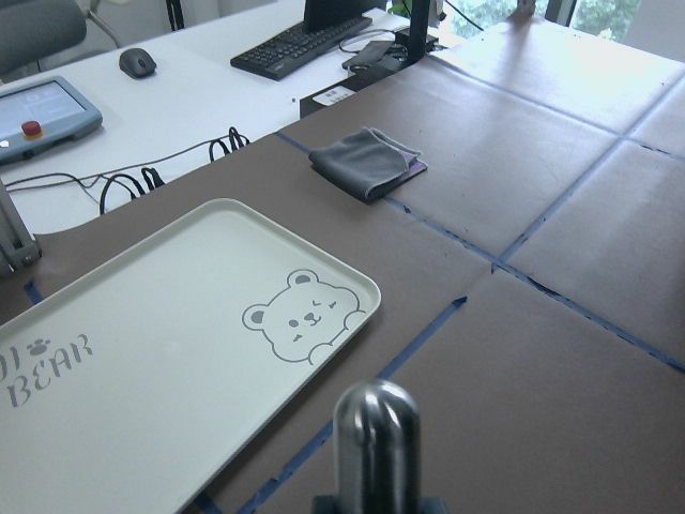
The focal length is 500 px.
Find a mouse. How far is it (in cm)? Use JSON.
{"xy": [136, 63], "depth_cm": 111.8}
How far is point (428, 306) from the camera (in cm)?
53.2
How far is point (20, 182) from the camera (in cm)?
82.6
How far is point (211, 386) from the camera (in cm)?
45.4
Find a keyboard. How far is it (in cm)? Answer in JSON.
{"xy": [291, 48], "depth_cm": 121.5}
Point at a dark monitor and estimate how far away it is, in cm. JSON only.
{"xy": [315, 20], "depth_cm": 97.4}
